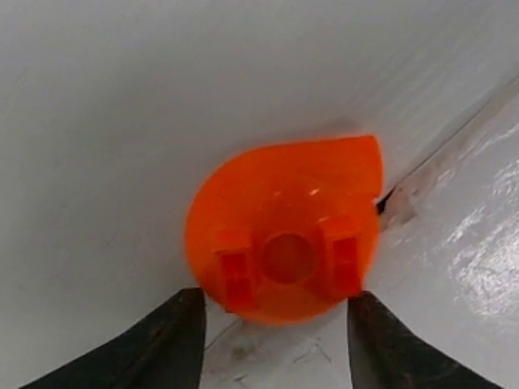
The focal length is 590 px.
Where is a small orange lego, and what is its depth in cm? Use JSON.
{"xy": [282, 223], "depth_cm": 13.2}
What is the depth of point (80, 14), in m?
0.115
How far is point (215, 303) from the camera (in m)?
0.150
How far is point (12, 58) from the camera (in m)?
0.116
